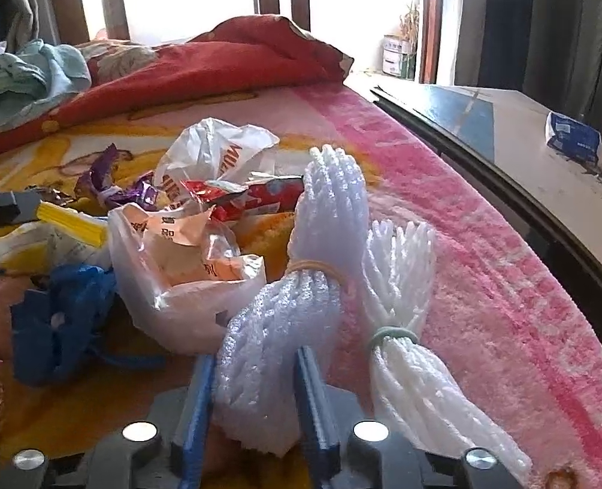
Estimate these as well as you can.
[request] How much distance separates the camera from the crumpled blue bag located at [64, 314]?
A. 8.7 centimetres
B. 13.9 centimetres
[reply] B.
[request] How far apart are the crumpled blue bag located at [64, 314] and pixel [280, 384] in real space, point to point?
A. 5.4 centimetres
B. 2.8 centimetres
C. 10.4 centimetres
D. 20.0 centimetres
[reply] C.
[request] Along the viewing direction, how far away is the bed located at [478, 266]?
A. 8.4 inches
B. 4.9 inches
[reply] A.
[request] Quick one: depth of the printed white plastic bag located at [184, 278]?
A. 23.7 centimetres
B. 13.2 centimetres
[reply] B.
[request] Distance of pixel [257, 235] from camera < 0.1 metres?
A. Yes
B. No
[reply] B.
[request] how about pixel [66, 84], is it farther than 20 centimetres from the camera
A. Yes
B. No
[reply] A.
